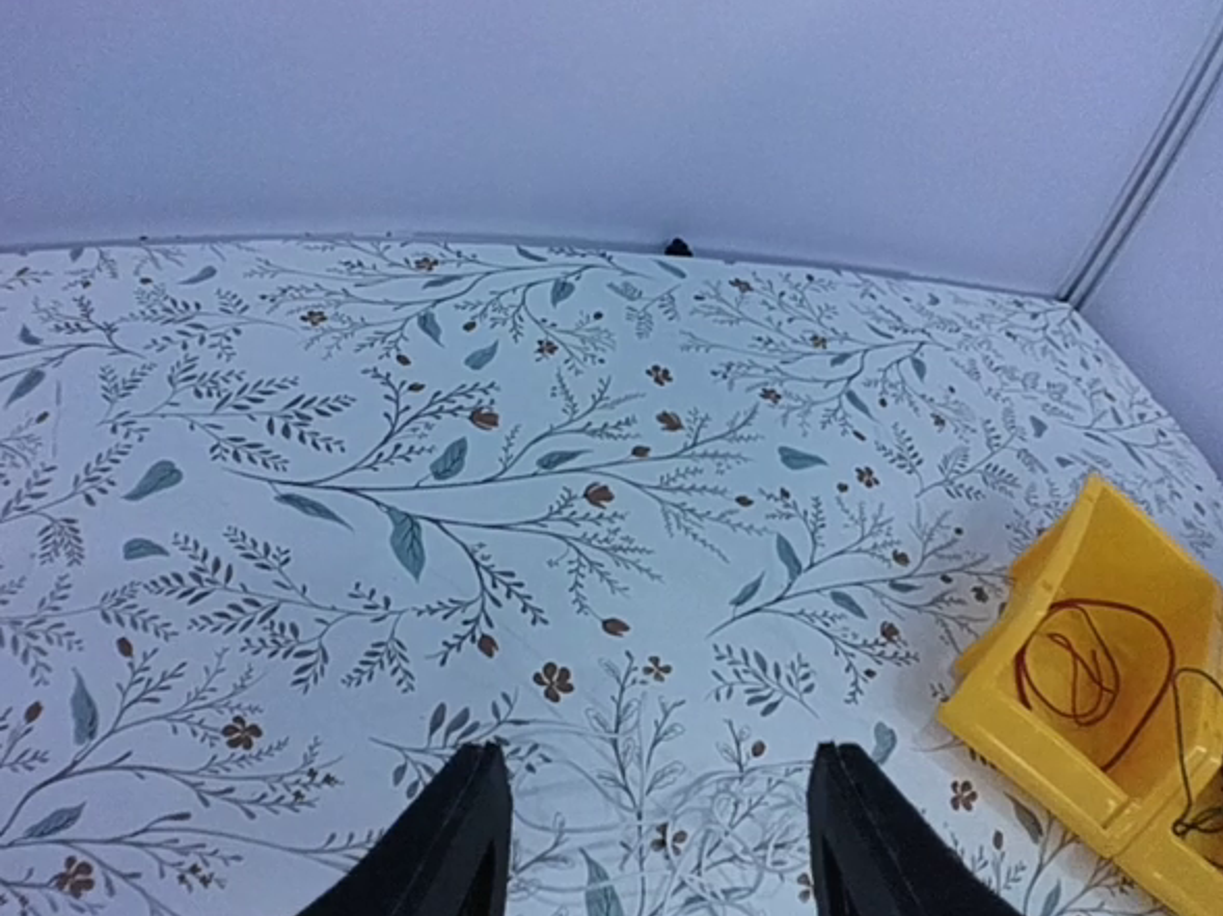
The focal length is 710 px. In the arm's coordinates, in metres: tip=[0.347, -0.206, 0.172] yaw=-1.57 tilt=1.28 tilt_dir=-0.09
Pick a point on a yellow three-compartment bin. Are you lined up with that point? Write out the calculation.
Yellow three-compartment bin: at (1105, 553)
Where the gripper would land, going straight down: (515, 906)
Gap right in the image: about 0.311 m
Gap up in the image: about 0.175 m
Image right, in the arm's axes = (cos(yaw), sin(yaw)) = (cos(-1.57), sin(-1.57)) = (0.001, -1.000)
Image up, in the arm's axes = (-sin(yaw), cos(yaw)) = (1.000, 0.001)
Move = gap right * image right + gap up * image up = 0.311 * (0.001, -1.000) + 0.175 * (1.000, 0.001) = (0.175, -0.311) m
New position = tip + move = (0.347, -0.206) + (0.175, -0.311) = (0.522, -0.517) m
Distance to move = sqrt(0.175^2 + (-0.311)^2) = 0.357 m
Lined up (within 0.02 m)? 0.357 >= 0.02, so no
